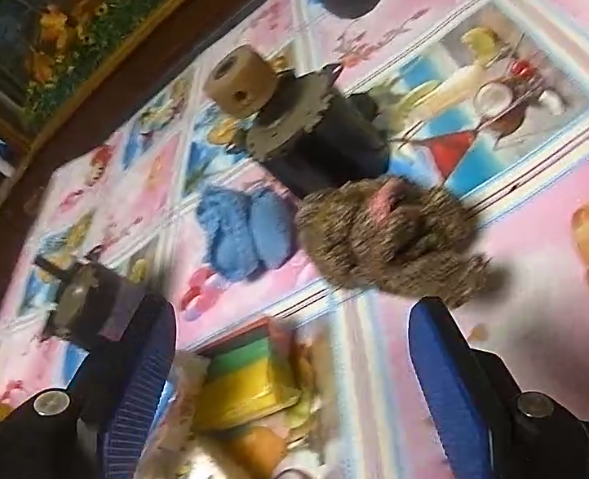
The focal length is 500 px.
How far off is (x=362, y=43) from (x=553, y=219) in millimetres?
226

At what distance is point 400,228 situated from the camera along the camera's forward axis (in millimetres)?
172

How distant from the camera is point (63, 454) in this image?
69 millimetres

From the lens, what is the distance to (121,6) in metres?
1.226

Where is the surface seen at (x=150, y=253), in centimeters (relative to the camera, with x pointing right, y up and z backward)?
(-11.6, -1.3, -39.4)

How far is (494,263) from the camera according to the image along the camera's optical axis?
188mm

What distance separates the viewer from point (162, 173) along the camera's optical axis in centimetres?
46.9

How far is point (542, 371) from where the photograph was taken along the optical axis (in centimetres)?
15.2

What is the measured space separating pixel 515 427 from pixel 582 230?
0.119 metres

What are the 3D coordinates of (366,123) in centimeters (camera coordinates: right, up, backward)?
(3.7, 5.9, -25.2)

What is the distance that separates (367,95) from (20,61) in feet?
4.767

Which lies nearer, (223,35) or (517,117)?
(517,117)

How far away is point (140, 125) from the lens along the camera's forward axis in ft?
2.047

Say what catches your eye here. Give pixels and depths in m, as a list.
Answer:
- brown furry toy (392, 239): 0.172 m

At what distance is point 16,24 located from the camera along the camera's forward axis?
123.2 centimetres

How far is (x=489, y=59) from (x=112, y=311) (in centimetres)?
26.7

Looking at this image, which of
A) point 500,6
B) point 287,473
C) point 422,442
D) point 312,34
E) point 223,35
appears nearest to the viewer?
point 422,442

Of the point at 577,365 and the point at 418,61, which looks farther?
the point at 418,61
